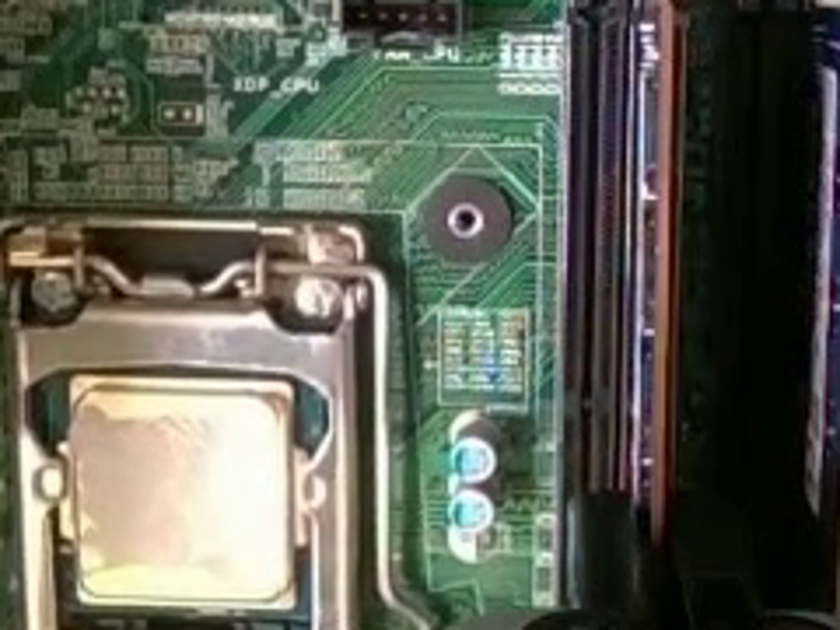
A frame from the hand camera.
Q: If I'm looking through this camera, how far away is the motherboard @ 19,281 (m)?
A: Around 0.186 meters.
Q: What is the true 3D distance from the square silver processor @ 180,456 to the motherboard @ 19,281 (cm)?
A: 3.2 centimeters or so.
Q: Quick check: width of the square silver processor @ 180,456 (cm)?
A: Approximately 3.0 centimeters.
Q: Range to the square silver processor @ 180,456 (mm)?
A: I'd say 186 millimeters.
